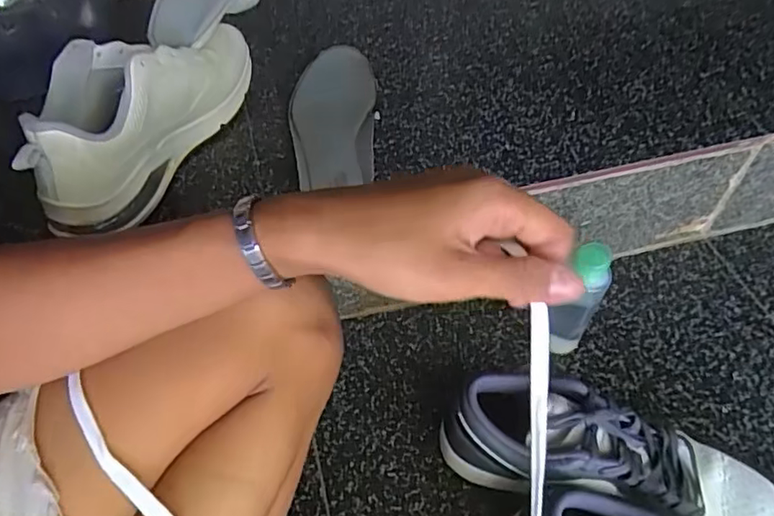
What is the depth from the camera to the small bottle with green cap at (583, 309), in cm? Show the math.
Edge pixels: (601, 243), (553, 353)
Actual size parallel to the image plane: about 11.7 cm
Apparent size = sqrt((601 - 553)^2 + (353 - 243)^2) = 120 px
Focal length: about 570 px
Depth = focal length * actual size / apparent size = 570 * 11.7 / 120 = 55.6 cm
